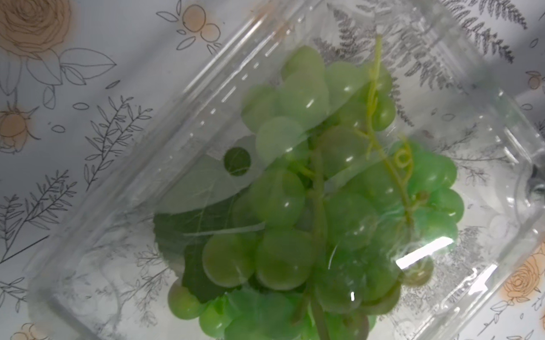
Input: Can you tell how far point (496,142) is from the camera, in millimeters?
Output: Close to 159 mm.
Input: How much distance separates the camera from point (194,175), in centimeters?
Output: Estimated at 16.4 cm.
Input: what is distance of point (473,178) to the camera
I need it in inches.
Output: Its depth is about 6.3 in.
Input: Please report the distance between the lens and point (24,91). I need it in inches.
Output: 6.5 in from the camera.
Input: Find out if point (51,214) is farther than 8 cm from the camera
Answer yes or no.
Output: yes
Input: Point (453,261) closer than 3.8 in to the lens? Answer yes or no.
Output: no
